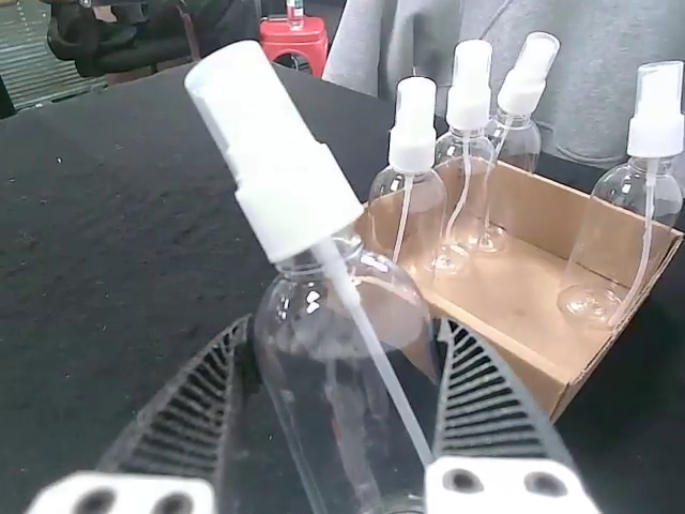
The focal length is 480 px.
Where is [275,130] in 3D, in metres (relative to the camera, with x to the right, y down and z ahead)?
(-0.012, -0.024, 0.096)

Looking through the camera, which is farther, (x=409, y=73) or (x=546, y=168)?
(x=409, y=73)

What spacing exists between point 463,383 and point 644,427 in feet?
0.659

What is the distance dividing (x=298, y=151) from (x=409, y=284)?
45 millimetres

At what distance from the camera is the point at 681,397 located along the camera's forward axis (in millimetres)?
259

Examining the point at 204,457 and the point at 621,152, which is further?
the point at 621,152

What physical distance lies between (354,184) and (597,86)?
0.326 meters

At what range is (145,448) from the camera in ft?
0.284

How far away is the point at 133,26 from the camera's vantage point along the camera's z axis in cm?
128.7

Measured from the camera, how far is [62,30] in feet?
4.204

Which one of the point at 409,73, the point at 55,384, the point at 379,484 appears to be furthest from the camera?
the point at 409,73

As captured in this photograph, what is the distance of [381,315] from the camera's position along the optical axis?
11.0cm

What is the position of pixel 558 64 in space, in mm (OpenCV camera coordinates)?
(255, -215, 560)

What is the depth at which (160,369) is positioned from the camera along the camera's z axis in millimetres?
269

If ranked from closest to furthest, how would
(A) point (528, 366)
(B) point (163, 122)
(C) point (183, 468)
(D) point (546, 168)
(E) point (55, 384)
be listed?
(C) point (183, 468)
(A) point (528, 366)
(E) point (55, 384)
(D) point (546, 168)
(B) point (163, 122)

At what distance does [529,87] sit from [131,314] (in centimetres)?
27.9

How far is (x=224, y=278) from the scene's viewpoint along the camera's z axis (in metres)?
0.323

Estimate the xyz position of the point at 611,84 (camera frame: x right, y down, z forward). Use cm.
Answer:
(30.1, -18.4, 53.2)

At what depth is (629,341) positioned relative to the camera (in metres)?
0.290

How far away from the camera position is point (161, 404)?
0.096 metres

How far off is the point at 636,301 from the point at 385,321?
0.205 m

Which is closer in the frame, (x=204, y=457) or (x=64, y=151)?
(x=204, y=457)

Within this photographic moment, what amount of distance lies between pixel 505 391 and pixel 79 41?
4.990 ft
